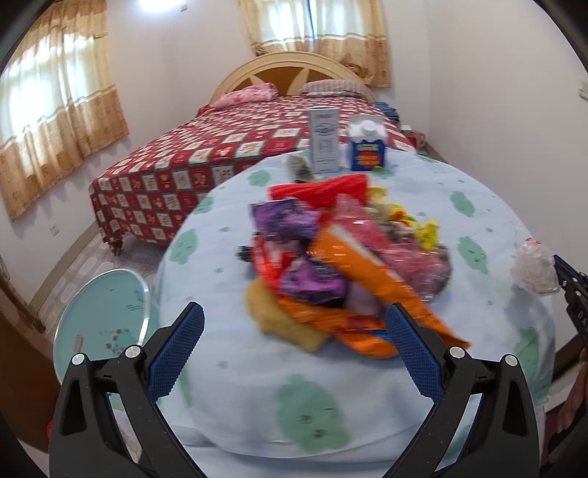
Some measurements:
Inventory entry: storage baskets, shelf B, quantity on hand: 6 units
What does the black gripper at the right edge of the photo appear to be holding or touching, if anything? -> A crumpled, whitish item
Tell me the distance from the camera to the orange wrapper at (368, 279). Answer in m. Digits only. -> 0.136
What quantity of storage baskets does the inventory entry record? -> The entry records 6 units of storage baskets.
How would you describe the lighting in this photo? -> Bright and fairly even
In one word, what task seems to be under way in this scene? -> Tidying
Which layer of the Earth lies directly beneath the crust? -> The mantle
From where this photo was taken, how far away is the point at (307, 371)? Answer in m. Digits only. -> 0.152
